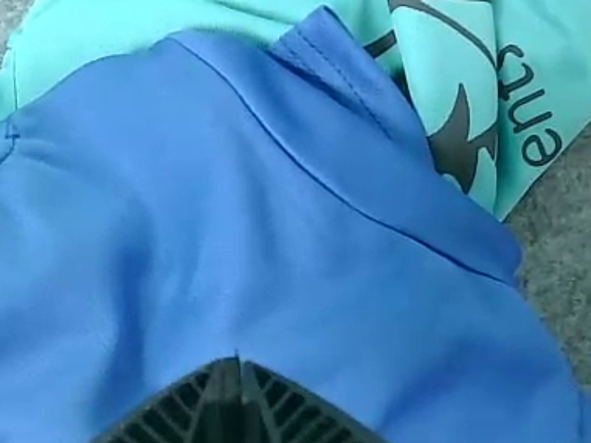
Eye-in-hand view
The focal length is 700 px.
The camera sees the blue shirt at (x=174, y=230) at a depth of 7.2 in.
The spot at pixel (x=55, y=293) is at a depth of 6.4 in.
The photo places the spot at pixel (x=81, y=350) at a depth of 6.3 in.
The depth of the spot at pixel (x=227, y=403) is 4.6 in.
